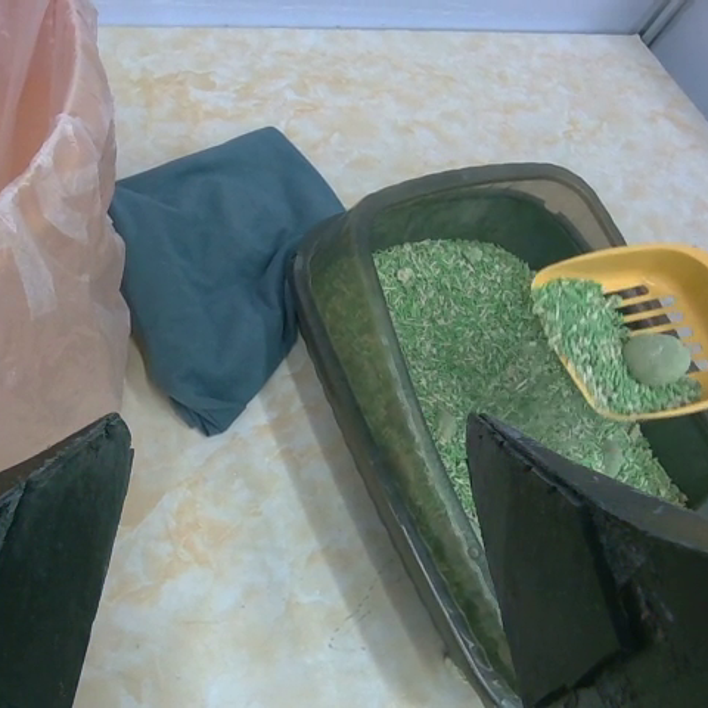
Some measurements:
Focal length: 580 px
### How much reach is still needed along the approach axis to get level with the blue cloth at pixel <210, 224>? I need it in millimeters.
Depth-wise, along the approach, the blue cloth at pixel <210, 224> lies in front of the fingers by 260 millimeters.

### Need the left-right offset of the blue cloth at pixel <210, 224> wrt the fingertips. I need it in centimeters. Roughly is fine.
I need to move sideways to line up with the blue cloth at pixel <210, 224>, and the move is 7 centimeters left.

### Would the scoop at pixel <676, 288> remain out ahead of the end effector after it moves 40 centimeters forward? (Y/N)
N

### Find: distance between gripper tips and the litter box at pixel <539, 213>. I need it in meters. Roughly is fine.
From the end effector fingertips to the litter box at pixel <539, 213> it is 0.37 meters.

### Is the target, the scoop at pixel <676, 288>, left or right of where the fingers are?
Relative to the end effector, the scoop at pixel <676, 288> falls on the right.

